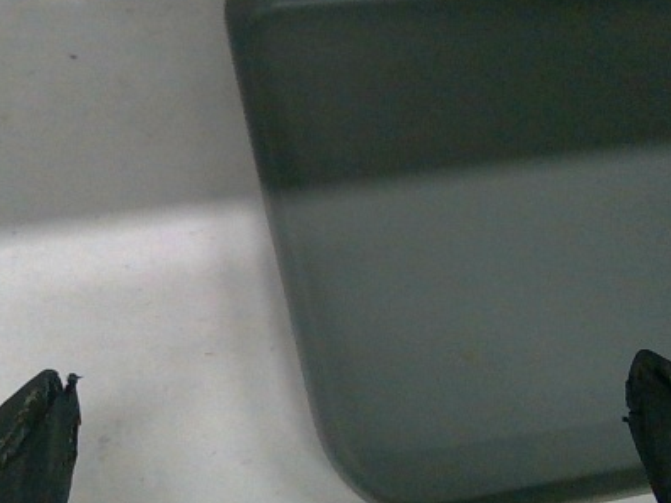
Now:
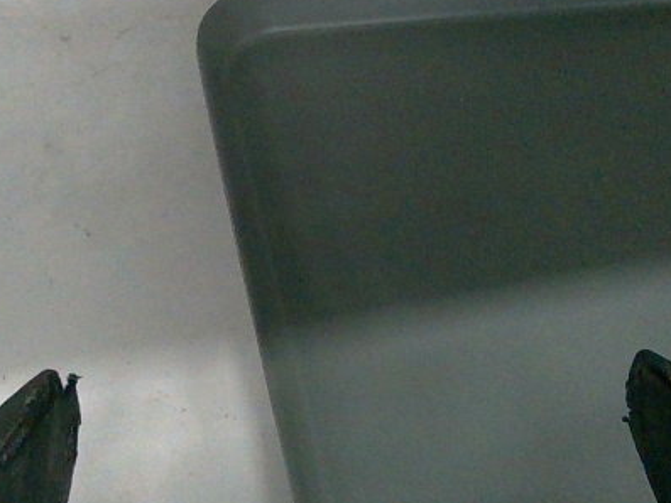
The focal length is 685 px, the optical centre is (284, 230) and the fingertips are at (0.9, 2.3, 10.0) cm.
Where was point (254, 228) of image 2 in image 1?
[263, 135]
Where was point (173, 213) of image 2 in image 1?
[208, 124]
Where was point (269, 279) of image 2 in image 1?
[272, 164]
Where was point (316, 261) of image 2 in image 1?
[305, 154]
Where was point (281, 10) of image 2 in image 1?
out of view
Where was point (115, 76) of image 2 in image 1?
[166, 37]
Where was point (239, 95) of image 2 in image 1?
[255, 50]
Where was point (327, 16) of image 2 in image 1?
out of view
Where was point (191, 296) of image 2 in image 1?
[220, 174]
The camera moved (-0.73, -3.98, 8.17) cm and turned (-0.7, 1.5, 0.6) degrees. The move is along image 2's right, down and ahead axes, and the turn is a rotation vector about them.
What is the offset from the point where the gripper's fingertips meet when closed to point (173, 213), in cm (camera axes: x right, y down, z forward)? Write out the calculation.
Match in image 1: (208, 124)
Lens distortion: small
Without the rotation = (208, 124) rotated by (0.7, -1.5, -0.6) degrees = (188, 116)
Shift in y = 116 - 213 = -97 px
Pixels from centre = 116 - 230 = -114 px
Depth = (focal length * move down - pixels from centre * move ahead) / shift = (685 * (-3.98) - (-114) * 8.17) / (-97) = (-2726.3 - (-931.38)) / (-97) = -1794.92 / (-97) = 18.5 cm
Right of the camera = (x - centre x) * depth / focal length = (173 - 284) * 18.5 / 685 = -3.0 cm
Down from the camera = (y - centre y) * depth / focal length = (213 - 230) * 18.5 / 685 = -0.5 cm
From the fingertips = (right, down, depth) - fingertips = (-3.0, -0.5, 18.5) - (0.9, 2.3, 10.0) = (-3.9, -2.8, 8.5) cm
Would the fingertips close on that exact spot? no
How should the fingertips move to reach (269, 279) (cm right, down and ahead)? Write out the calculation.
Match in image 1: (272, 164)
Lens distortion: small
Without the rotation = (272, 164) rotated by (0.7, -1.5, -0.6) degrees = (253, 156)
Shift in y = 156 - 279 = -123 px
Pixels from centre = 156 - 230 = -74 px
Depth = (focal length * move down - pixels from centre * move ahead) / shift = (685 * (-3.98) - (-74) * 8.17) / (-123) = (-2726.3 - (-604.58)) / (-123) = -2121.72 / (-123) = 17.2 cm
Right of the camera = (x - centre x) * depth / focal length = (269 - 284) * 17.2 / 685 = -0.4 cm
Down from the camera = (y - centre y) * depth / focal length = (279 - 230) * 17.2 / 685 = 1.2 cm
From the fingertips = (right, down, depth) - fingertips = (-0.4, 1.2, 17.2) - (0.9, 2.3, 10.0) = (-1.3, -1.1, 7.2) cm
Would the fingertips close on that exact spot? no
